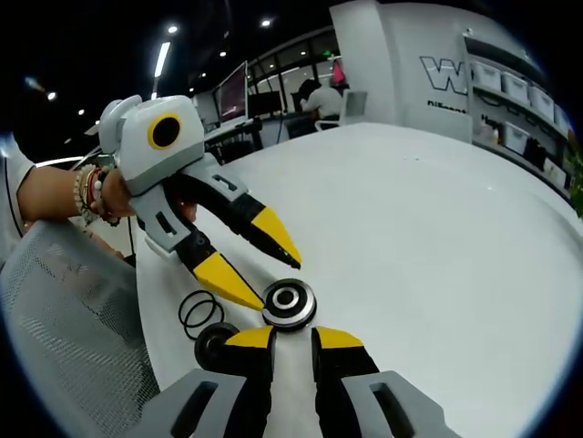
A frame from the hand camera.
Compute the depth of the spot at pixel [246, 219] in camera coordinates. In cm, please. 13
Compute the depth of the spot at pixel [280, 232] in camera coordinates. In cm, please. 14
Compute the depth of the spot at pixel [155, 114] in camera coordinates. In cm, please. 8
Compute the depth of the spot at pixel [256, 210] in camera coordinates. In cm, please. 14
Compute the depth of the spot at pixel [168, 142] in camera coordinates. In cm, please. 10
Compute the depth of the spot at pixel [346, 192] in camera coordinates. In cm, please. 29
